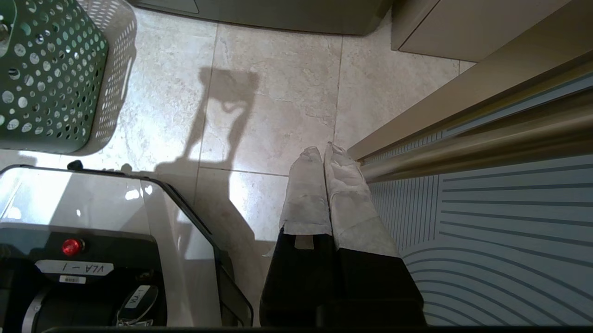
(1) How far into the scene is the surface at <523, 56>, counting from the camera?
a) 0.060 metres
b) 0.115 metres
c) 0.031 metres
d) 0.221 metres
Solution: d)
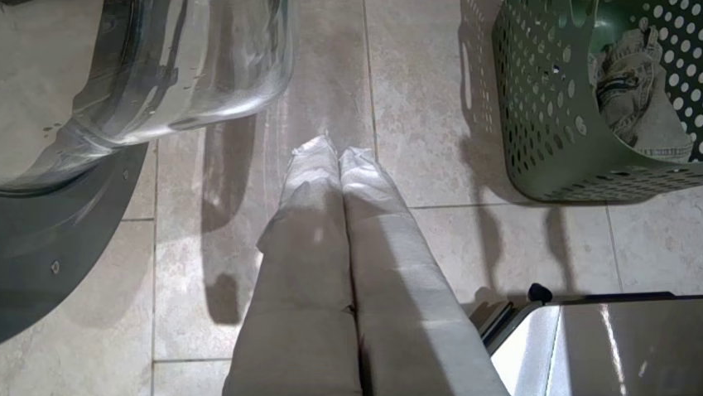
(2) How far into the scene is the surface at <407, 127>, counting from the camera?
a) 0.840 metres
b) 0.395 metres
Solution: a)
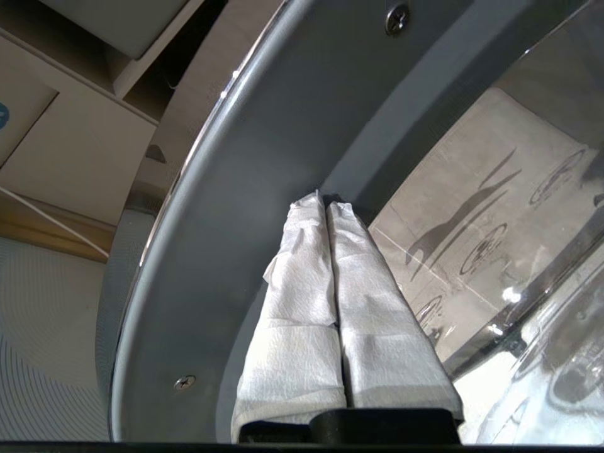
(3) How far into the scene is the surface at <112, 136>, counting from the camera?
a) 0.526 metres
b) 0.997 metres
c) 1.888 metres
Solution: b)
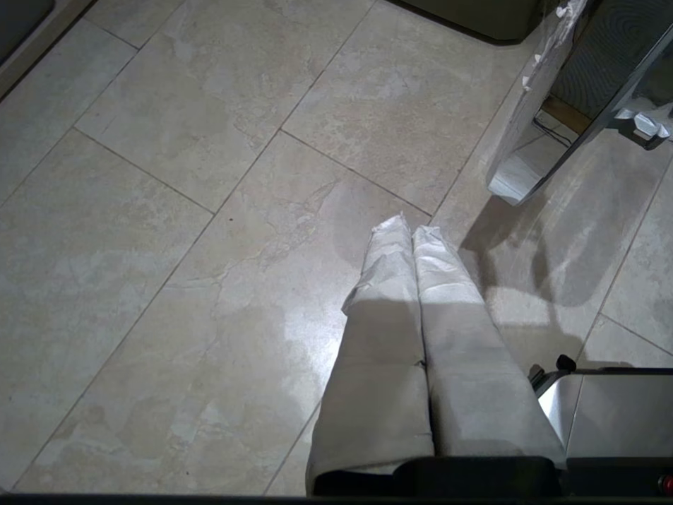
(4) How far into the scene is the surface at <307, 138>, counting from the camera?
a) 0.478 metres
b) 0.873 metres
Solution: b)
